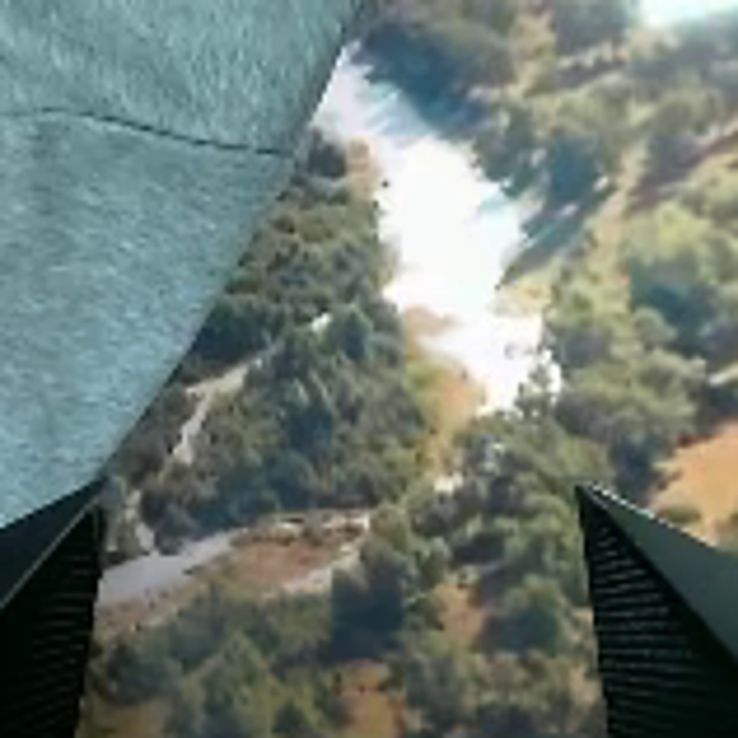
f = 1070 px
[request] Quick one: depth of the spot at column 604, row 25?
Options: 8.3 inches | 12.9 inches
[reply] 12.9 inches
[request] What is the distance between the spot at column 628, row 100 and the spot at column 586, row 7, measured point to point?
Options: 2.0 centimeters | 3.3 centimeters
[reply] 3.3 centimeters
